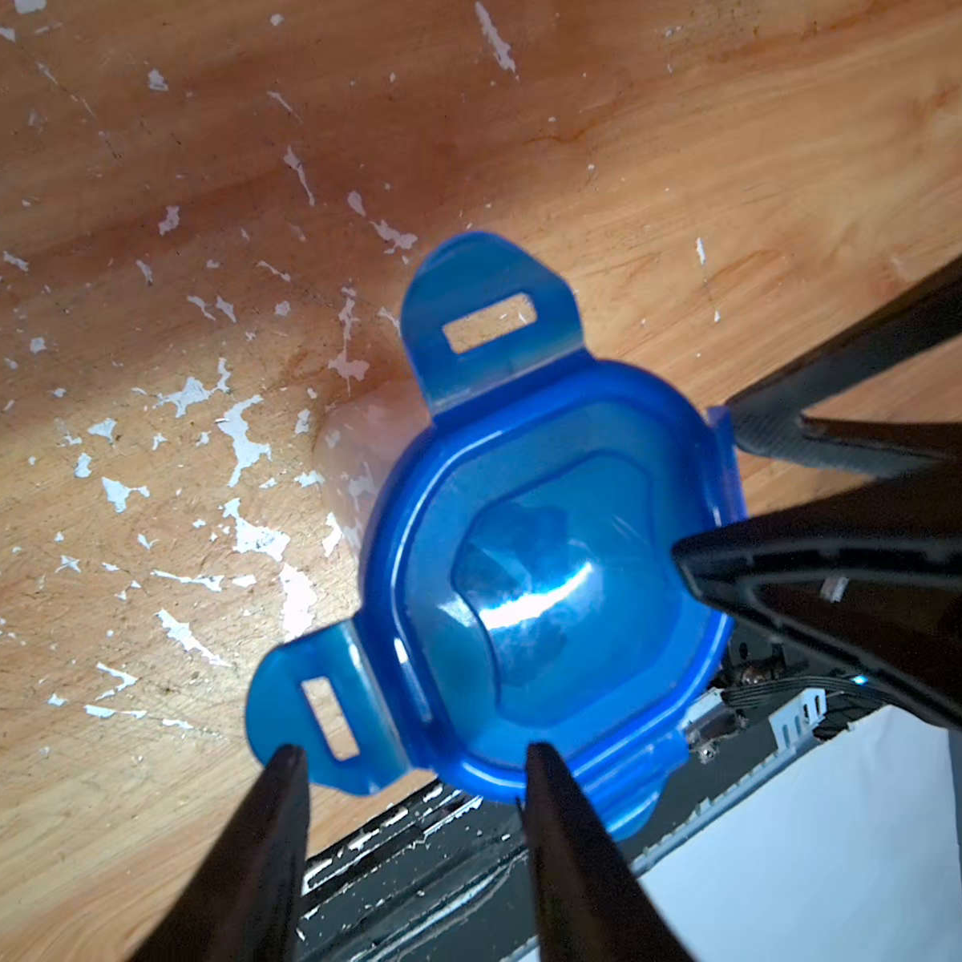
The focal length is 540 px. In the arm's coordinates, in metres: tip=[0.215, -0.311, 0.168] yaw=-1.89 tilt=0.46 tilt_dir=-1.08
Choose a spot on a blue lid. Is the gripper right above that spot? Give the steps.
Blue lid: at (531, 629)
Spot straight below the gripper: (404, 747)
Gap right in the image ≈ 0.027 m
Gap up in the image ≈ 0.018 m
Image right, in the arm's axes = (cos(yaw), sin(yaw)) = (cos(-1.89), sin(-1.89)) = (-0.314, -0.949)
Image up, in the arm's axes = (-sin(yaw), cos(yaw)) = (0.949, -0.314)
Move = gap right × image right + gap up × image up = 0.027 × (-0.314, -0.949) + 0.018 × (0.949, -0.314) = (0.009, -0.031) m
Target = tip + move = (0.215, -0.311) + (0.009, -0.031) = (0.224, -0.342) m
Length of the move = √(0.009² + (-0.031)²) = 0.032 m
Lined up (within 0.02 m)? 0.032 ≥ 0.02, so no
